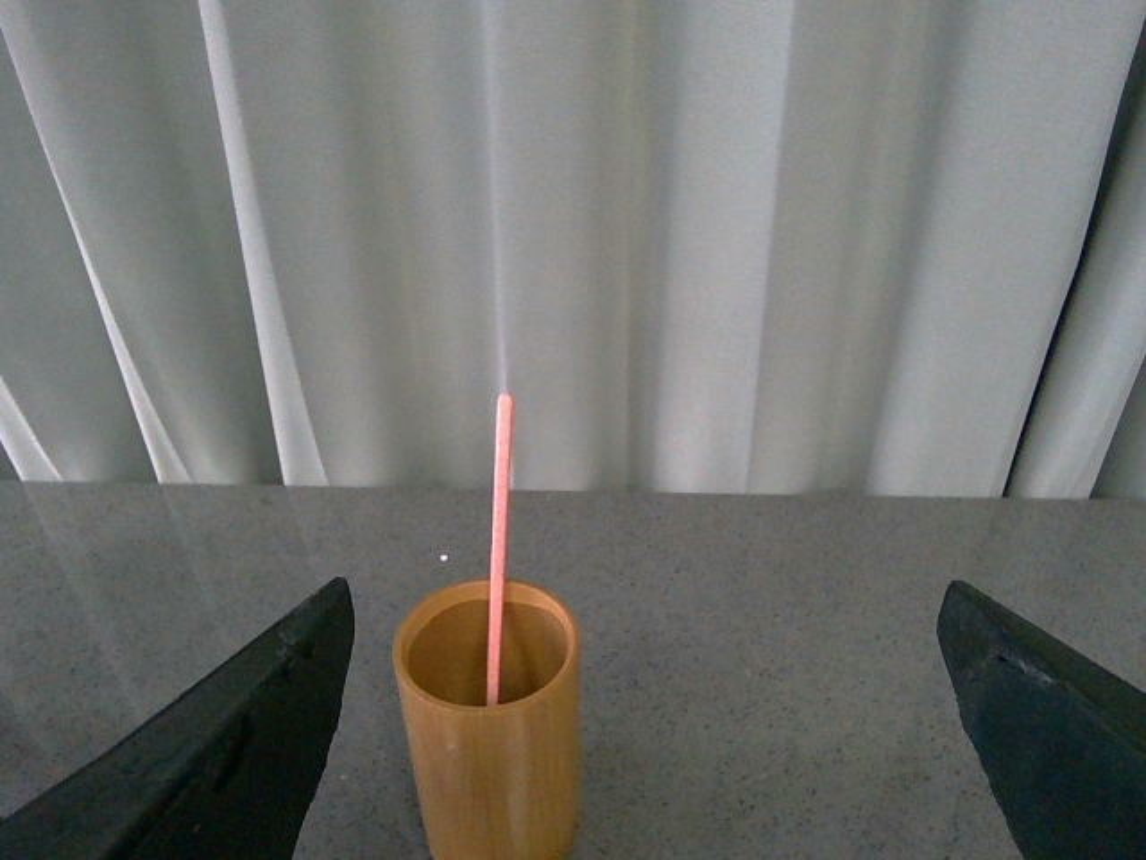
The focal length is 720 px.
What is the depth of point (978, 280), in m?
0.534
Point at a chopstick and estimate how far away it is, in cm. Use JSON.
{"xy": [496, 538], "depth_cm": 33.6}
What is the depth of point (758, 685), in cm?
44.8
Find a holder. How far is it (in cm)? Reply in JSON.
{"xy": [489, 724], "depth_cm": 28.2}
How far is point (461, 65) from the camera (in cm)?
49.7
